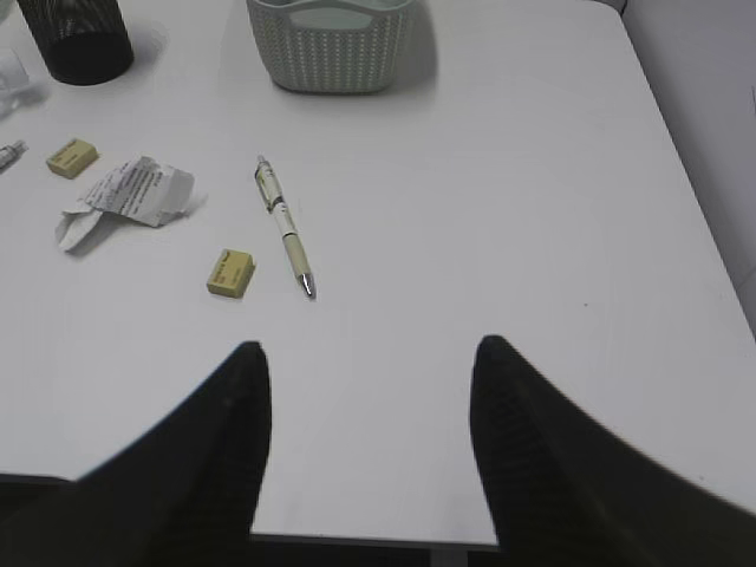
the eraser at (x=229, y=278) width, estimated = 0.025 m
farther object (the pen at (x=266, y=177) | the eraser at (x=229, y=278)) = The pen
